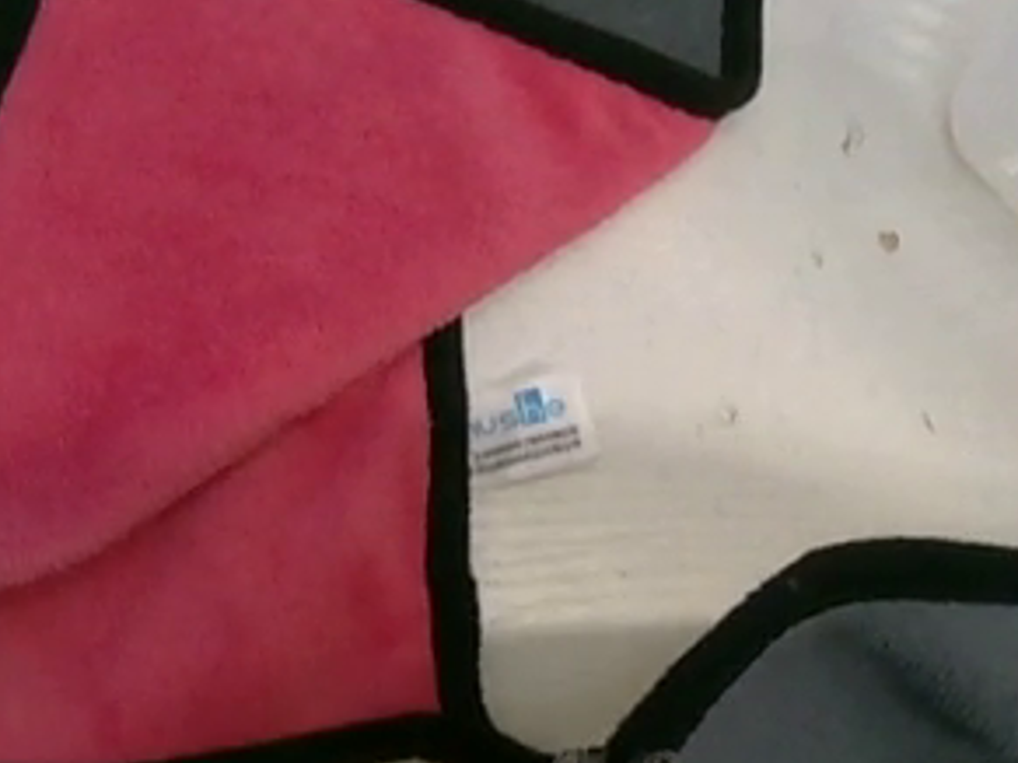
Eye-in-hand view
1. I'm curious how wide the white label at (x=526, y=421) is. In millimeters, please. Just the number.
25
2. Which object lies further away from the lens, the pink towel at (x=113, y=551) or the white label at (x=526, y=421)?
white label
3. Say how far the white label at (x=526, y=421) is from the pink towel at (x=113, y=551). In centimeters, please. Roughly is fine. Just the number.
9
